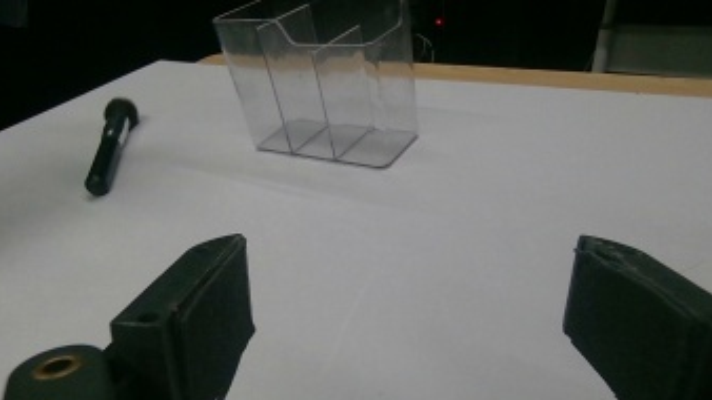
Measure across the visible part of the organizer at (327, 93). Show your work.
Physical size: about 13.0 cm
Edges: (236, 84), (413, 84)
Apparent size = 413 - 236 = 177 px
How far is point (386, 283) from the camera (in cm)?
23.7
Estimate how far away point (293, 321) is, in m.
0.227
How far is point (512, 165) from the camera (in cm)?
30.8
